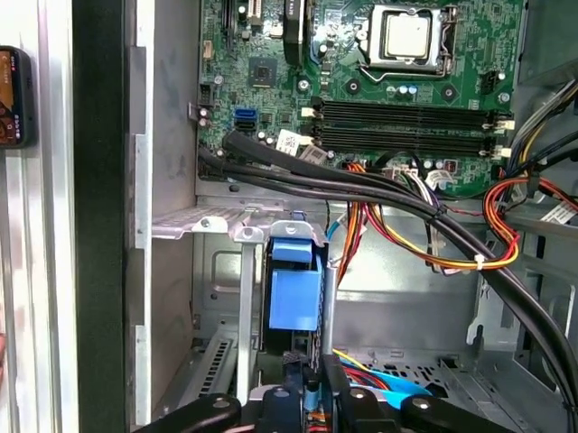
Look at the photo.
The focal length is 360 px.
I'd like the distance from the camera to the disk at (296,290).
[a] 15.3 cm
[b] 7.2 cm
[a]
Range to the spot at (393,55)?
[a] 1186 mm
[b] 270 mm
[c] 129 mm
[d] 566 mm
[b]
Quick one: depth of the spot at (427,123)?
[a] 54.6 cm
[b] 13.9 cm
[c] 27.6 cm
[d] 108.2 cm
[c]
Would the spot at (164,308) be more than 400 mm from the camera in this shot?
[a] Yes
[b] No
[b]
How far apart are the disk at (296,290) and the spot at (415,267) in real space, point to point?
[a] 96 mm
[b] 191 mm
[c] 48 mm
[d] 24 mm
[b]
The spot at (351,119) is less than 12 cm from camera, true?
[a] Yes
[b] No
[b]
